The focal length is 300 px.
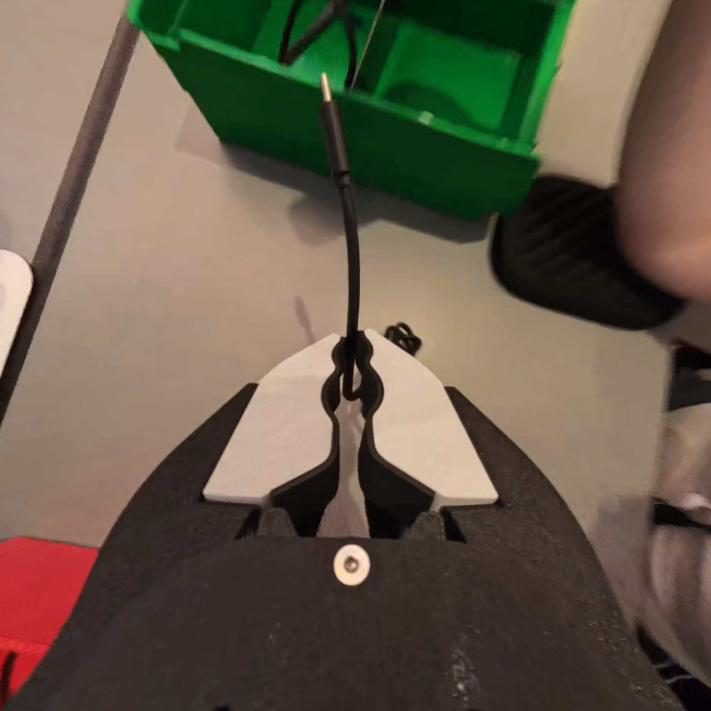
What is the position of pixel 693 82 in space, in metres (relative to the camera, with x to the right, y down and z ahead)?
(0.191, -0.154, 0.169)

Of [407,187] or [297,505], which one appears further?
[407,187]

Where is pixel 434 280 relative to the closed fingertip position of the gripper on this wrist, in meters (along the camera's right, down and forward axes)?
(0.077, -0.064, 0.142)

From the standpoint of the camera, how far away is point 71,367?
0.866 feet

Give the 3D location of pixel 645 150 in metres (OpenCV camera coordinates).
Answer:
(0.196, -0.138, 0.201)

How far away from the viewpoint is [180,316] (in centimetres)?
27.2

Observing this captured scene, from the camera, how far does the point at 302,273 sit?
11.06 inches

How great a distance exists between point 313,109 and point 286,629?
0.897 feet

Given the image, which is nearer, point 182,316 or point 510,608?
point 510,608

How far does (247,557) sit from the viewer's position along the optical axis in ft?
0.163

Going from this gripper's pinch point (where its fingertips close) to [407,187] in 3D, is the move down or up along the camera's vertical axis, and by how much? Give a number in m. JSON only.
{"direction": "up", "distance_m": 0.142}

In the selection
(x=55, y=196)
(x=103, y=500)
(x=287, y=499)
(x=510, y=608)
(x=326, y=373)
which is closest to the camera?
(x=510, y=608)

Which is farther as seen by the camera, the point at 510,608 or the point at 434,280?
the point at 434,280

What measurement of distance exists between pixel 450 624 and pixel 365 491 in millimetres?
35

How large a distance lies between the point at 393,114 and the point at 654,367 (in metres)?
0.322

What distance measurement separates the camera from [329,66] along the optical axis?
298 millimetres

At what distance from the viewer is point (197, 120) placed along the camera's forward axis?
291 mm

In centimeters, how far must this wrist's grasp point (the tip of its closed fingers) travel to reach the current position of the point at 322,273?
15.7

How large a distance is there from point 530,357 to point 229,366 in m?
0.279

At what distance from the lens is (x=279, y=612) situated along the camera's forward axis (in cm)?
4.4

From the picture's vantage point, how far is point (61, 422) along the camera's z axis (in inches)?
10.21

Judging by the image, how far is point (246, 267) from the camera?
279mm

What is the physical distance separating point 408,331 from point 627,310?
0.198 meters

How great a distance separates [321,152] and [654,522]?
50.3 cm

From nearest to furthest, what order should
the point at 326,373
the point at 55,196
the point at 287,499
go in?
the point at 287,499 < the point at 326,373 < the point at 55,196

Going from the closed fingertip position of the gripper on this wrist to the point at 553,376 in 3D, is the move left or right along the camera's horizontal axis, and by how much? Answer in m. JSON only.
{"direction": "right", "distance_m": 0.187}

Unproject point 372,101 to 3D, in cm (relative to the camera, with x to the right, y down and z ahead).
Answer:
(1.1, -16.2, 19.0)
